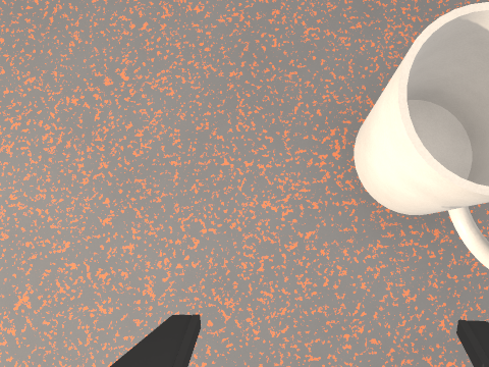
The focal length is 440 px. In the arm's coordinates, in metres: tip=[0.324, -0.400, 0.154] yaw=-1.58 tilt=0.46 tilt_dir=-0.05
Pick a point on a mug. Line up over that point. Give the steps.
Mug: at (483, 125)
Going straight down, the gripper lands at: (310, 287)
Error right in the image ~ 0.087 m
Error up in the image ~ 0.086 m
Image right, in the arm's axes = (cos(yaw), sin(yaw)) = (cos(-1.58), sin(-1.58)) = (-0.009, -1.000)
Image up, in the arm's axes = (-sin(yaw), cos(yaw)) = (1.000, -0.009)
Move = error right * image right + error up * image up = 0.087 * (-0.009, -1.000) + 0.086 * (1.000, -0.009) = (0.085, -0.088) m
Target = tip + move = (0.324, -0.400) + (0.085, -0.088) = (0.409, -0.488) m
Length of the move = sqrt(0.085**2 + (-0.088)**2) = 0.122 m
Already lined up (within 0.02 m)? 0.122 >= 0.02, so no
